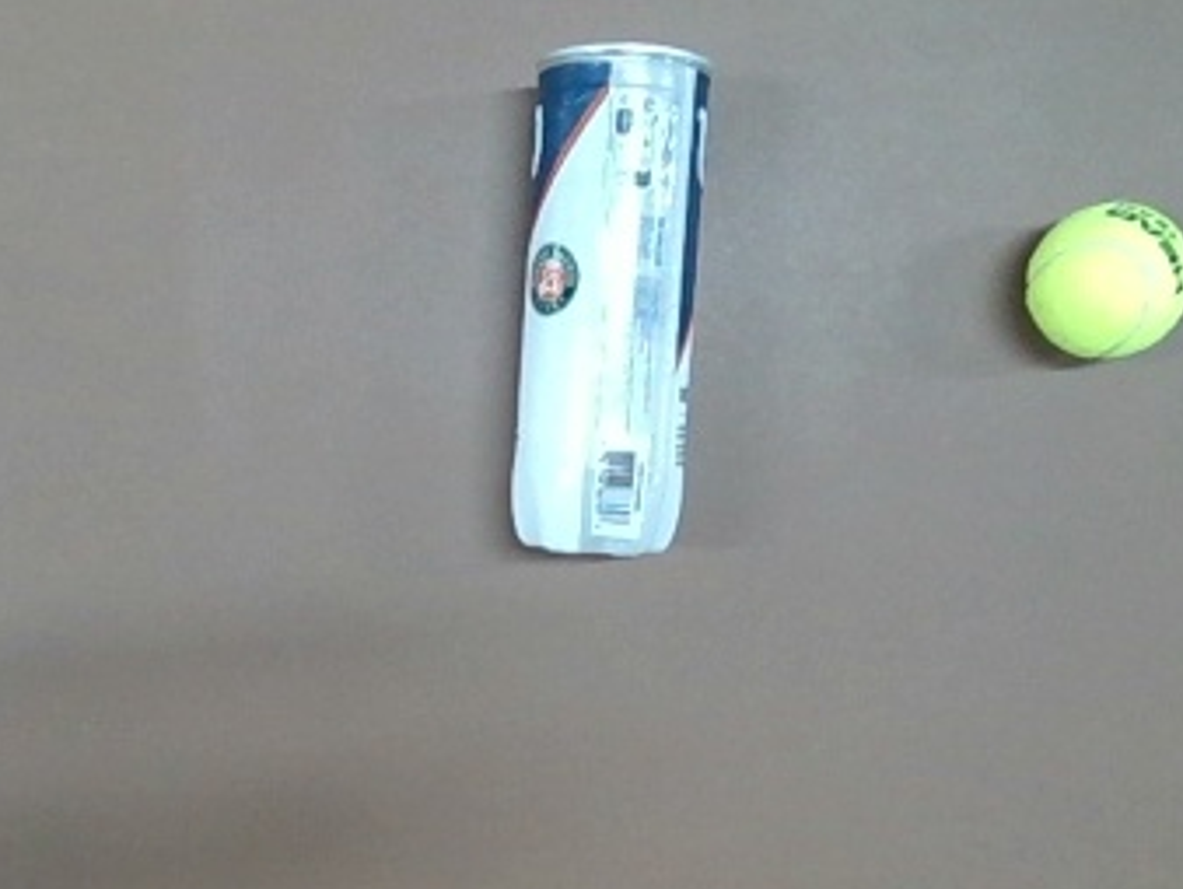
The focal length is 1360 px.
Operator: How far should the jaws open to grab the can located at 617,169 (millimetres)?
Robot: The breadth of the can located at 617,169 is about 70 millimetres.
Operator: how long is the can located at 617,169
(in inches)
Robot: The physical length of the can located at 617,169 comes to roughly 8.3 inches.
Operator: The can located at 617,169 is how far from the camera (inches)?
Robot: The distance between the lens and the can located at 617,169 is 22.1 inches.
